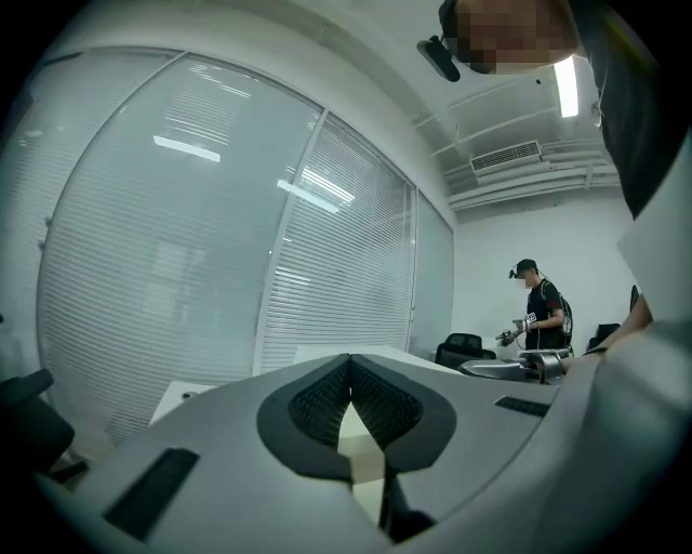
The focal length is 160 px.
Does the gap between the lens and the spot at [469, 300] exceed 0.7 m?
a: No b: Yes
-> b: Yes
Camera-to-spot at [430, 173] range?
a: 1.597 m b: 1.010 m
-> a: 1.597 m
Can you tell me which is farther away, the spot at [301, 186] or the spot at [383, 254]?
a: the spot at [383, 254] b: the spot at [301, 186]
-> a: the spot at [383, 254]
Need depth of the spot at [307, 128] from the camera.
a: 2.614 m b: 1.359 m c: 0.706 m d: 0.367 m
-> c: 0.706 m
What's the camera depth reading for the spot at [242, 297]?
a: 0.283 m b: 0.540 m
-> b: 0.540 m
